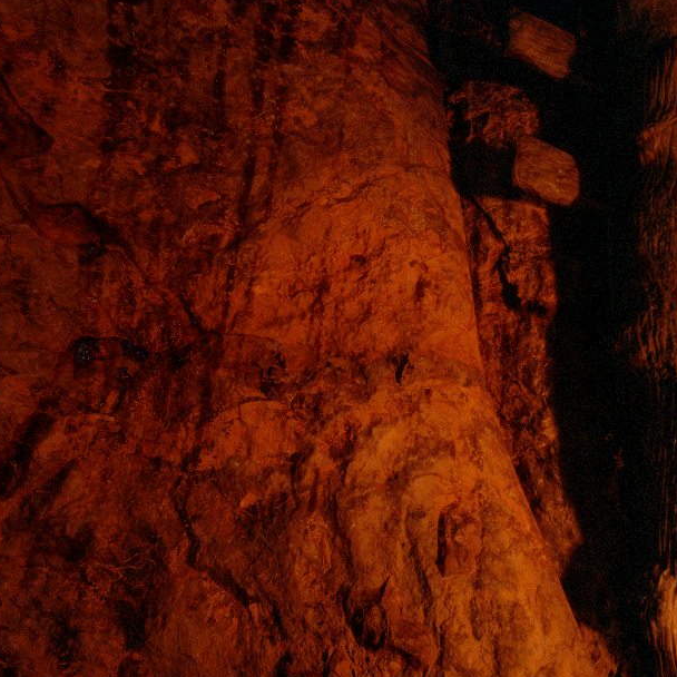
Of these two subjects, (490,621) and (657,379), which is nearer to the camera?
(490,621)

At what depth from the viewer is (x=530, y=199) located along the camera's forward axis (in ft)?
5.46

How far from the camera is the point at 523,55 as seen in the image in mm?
1631

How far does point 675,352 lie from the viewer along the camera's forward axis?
1.16 meters

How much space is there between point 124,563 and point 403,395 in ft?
3.72

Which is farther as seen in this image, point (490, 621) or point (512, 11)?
point (512, 11)

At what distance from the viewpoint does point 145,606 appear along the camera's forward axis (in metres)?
1.21

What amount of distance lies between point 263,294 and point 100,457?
0.83m

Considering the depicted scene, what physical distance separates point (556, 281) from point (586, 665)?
4.43 feet

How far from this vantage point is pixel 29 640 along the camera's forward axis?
46.2 inches

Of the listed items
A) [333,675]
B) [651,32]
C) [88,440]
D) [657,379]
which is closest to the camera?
[333,675]

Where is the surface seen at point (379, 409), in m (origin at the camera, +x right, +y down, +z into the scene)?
(0.15, 0.27, 1.36)

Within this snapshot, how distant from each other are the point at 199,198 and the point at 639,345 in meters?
1.72

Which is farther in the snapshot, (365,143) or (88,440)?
(365,143)

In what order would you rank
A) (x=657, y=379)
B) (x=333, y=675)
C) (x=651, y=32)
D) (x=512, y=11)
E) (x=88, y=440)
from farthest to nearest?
1. (x=512, y=11)
2. (x=651, y=32)
3. (x=88, y=440)
4. (x=657, y=379)
5. (x=333, y=675)

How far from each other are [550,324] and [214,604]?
164cm

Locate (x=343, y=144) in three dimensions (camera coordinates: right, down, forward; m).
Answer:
(0.02, -0.86, 1.56)

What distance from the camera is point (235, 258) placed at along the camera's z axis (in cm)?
142

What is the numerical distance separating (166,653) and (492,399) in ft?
4.83

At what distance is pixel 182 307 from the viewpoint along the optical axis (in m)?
1.37

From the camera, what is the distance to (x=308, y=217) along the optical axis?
147cm

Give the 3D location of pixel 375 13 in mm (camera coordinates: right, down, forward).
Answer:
(198, -1722, 1858)

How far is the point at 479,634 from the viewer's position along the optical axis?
3.45ft
